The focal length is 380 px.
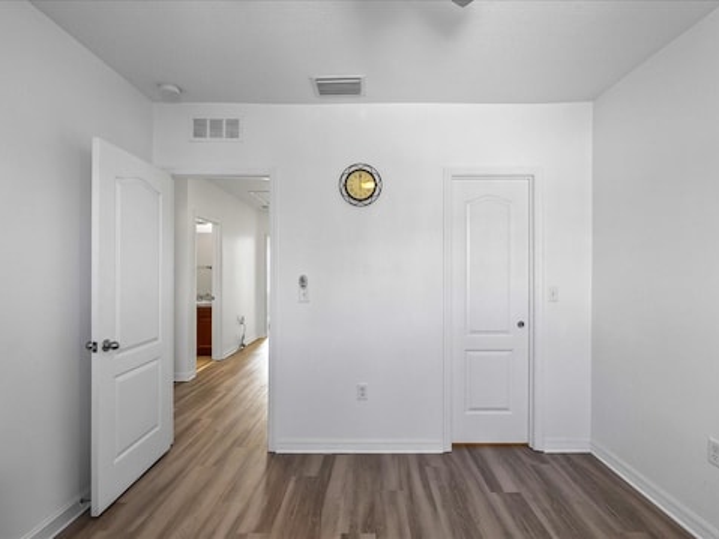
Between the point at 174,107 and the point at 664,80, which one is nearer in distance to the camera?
the point at 664,80

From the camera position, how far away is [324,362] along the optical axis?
283 centimetres

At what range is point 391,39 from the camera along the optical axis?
208cm

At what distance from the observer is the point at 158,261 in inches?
102

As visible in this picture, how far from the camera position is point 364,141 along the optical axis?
2.84 meters

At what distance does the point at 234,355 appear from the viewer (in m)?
6.08

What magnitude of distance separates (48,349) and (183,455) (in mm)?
1272

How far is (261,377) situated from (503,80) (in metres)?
4.12

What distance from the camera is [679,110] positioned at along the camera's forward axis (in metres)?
2.00

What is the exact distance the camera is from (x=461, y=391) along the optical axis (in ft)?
9.44

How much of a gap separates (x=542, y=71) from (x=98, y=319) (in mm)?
3006

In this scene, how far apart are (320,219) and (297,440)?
1660 mm

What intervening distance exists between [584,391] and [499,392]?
0.62 meters

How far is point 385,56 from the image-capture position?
2236mm

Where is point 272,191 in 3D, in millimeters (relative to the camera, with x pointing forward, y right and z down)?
(2852, -653, -589)

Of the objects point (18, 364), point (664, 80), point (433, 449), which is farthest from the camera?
point (433, 449)

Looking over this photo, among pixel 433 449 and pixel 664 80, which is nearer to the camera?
pixel 664 80

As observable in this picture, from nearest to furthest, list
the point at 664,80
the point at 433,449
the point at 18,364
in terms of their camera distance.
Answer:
the point at 18,364
the point at 664,80
the point at 433,449

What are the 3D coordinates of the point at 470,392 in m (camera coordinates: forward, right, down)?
(2.88, 0.86, 0.95)

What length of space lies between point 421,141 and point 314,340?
1701 millimetres

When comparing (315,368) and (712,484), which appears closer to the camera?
(712,484)

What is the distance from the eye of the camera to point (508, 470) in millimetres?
2516

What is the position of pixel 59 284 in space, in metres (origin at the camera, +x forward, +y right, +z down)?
(2.02, -1.58, 0.08)
